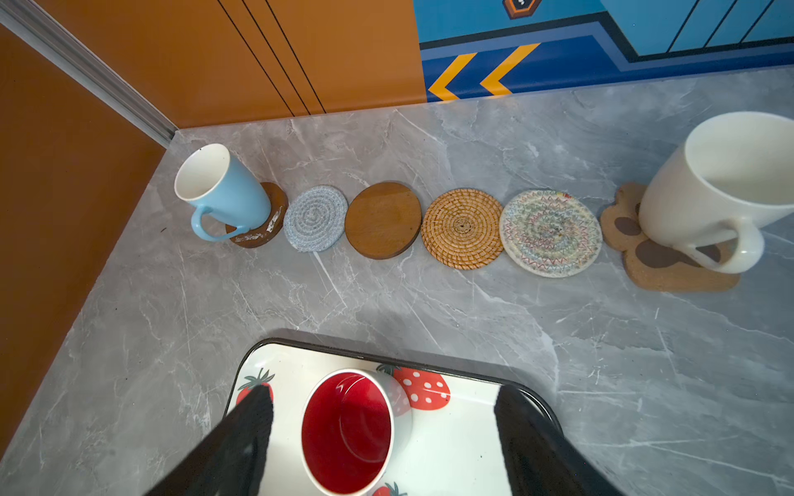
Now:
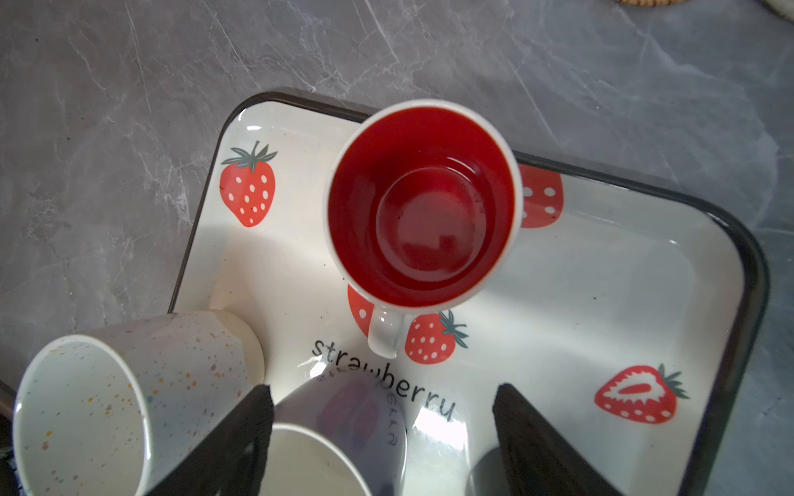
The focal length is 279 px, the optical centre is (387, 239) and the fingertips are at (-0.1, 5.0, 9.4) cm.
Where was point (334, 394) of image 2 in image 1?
out of view
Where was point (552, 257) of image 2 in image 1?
[450, 429]
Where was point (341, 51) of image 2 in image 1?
[313, 303]
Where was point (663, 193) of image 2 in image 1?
[496, 380]
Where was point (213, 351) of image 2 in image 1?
out of view
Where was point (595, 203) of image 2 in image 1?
[466, 388]
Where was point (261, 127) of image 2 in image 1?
[265, 359]
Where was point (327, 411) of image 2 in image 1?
out of view
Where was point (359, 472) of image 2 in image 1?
out of view
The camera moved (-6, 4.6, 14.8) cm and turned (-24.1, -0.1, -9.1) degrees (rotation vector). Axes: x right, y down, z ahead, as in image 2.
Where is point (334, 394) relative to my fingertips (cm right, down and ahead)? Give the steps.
Match in image 1: out of view, so can't triangulate
Depth by eye ~ 15.2 cm
Right of the camera ~ -2.9 cm
Down from the camera ~ 7.9 cm
Offset = (right, down, depth) - fingertips = (-2.9, 7.9, 15.2) - (-0.1, 5.0, 9.4) = (-2.8, 2.9, 5.8) cm
Would the fingertips close on that exact spot? no
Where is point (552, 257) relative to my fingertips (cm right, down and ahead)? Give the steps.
Match in image 1: (450, 429)
Lens distortion: small
Without the rotation = (450, 429) rotated by (24.1, 0.1, 9.1) degrees = (423, 295)
Disparity in x = 423 - 552 = -129 px
Pixels from centre = 423 - 387 = 36 px
Depth = (focal length * move right - pixels from centre * move ahead) / disparity = (279 * (-6) - 36 * 14.8) / (-129) = (-1674 - 532.8) / (-129) = -2206.8 / (-129) = 17.1 cm
Right of the camera = (x - centre x) * depth / focal length = (552 - 387) * 17.1 / 279 = 10.1 cm
Down from the camera = (y - centre y) * depth / focal length = (257 - 239) * 17.1 / 279 = 1.1 cm
Offset = (right, down, depth) - fingertips = (10.1, 1.1, 17.1) - (-0.1, 5.0, 9.4) = (10.2, -3.9, 7.7) cm
Would the fingertips close on that exact spot? no
